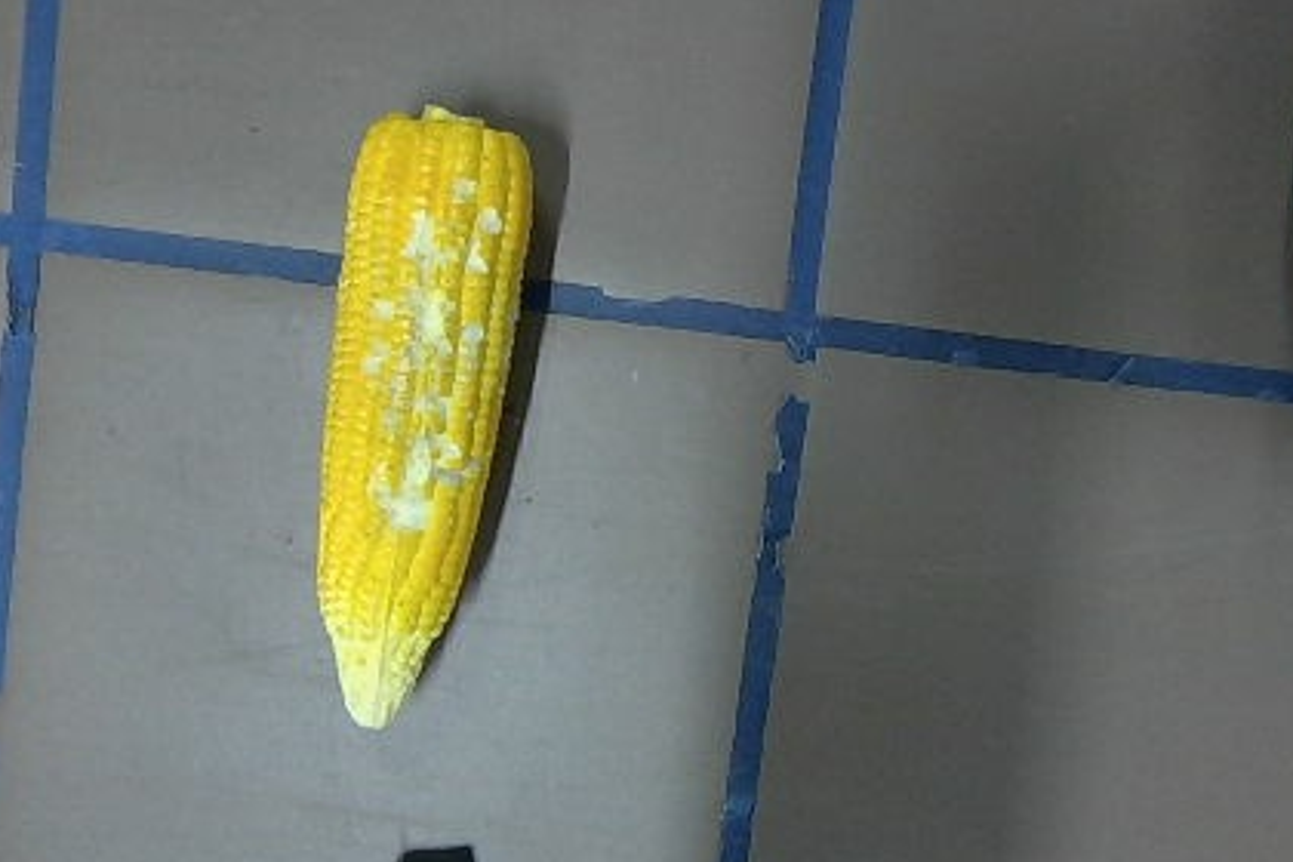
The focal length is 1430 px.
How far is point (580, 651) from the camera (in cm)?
45.4
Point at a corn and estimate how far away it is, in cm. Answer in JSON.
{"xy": [438, 201], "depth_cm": 39.2}
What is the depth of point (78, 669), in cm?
44.8
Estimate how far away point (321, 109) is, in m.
0.436
